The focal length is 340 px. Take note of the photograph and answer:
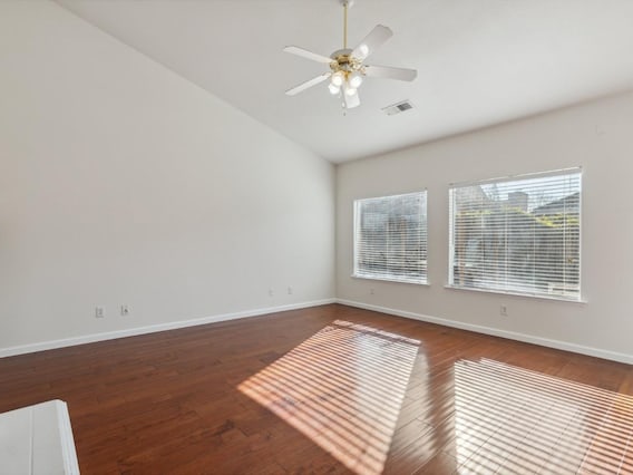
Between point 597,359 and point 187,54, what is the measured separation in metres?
5.92

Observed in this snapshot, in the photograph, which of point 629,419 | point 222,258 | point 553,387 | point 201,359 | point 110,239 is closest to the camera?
point 629,419

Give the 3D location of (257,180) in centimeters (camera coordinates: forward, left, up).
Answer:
(561, 98, 96)

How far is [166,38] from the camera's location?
407 centimetres

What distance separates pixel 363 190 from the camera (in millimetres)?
6239

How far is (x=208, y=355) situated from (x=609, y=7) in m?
4.73

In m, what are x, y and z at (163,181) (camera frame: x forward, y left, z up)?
(4.64, 2.13, 0.78)

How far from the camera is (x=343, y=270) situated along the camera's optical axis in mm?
6668

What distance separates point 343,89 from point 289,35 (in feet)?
3.94

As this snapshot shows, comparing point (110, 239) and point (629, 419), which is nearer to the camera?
point (629, 419)

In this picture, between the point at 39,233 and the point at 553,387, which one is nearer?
the point at 553,387

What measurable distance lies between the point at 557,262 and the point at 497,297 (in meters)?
0.82

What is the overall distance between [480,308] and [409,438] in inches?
116

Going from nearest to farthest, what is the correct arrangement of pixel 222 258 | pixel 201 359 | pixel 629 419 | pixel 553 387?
pixel 629 419
pixel 553 387
pixel 201 359
pixel 222 258

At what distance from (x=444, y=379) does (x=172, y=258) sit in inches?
146

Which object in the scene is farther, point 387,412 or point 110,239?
point 110,239

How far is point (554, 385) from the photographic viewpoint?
9.75 feet

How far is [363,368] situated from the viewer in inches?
131

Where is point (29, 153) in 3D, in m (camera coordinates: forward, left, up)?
(3.75, 3.24, 0.95)

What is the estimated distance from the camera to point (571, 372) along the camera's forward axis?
3.25 meters

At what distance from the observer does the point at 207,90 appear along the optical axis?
502cm

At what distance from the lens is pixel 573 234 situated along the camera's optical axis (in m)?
3.86

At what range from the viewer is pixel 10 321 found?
3.61 m
